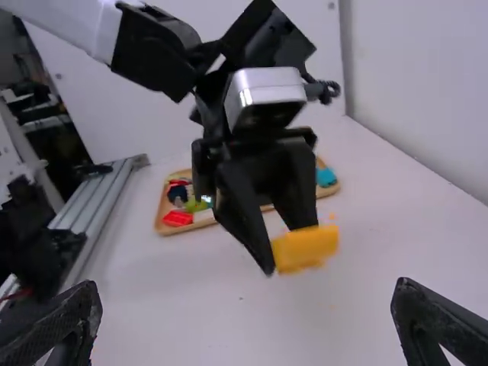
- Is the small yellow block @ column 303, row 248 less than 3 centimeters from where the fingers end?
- Nope.
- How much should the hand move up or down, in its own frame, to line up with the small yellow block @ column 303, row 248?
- 2.9 centimeters down.
